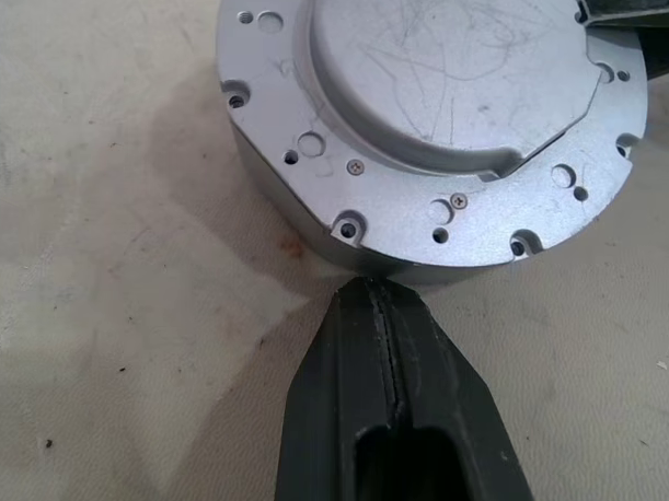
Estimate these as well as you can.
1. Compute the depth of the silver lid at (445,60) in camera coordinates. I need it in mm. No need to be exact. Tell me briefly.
Estimated at 84 mm.
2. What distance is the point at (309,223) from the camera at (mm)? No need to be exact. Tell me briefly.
88 mm or so.
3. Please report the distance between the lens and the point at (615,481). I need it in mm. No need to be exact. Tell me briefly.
I'd estimate 92 mm.
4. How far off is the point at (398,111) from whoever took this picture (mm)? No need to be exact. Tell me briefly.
Approximately 79 mm.
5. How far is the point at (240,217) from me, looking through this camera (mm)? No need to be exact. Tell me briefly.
112 mm from the camera.
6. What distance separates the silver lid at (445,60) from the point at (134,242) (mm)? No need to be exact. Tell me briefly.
Estimated: 83 mm.
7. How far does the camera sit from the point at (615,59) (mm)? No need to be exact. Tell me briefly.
91 mm, roughly.
